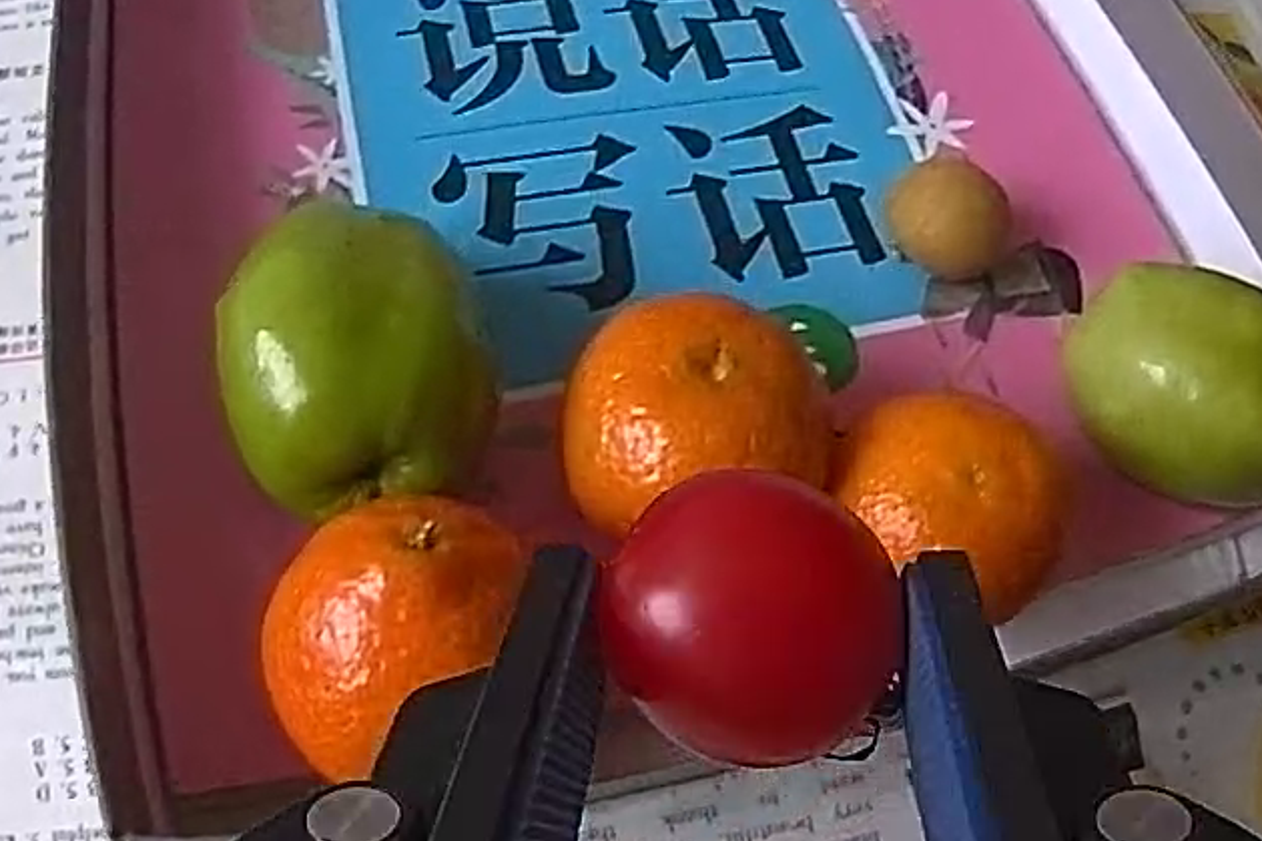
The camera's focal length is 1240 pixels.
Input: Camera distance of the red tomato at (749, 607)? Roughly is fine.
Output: 11 cm.
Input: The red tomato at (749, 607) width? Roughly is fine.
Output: 3 cm.
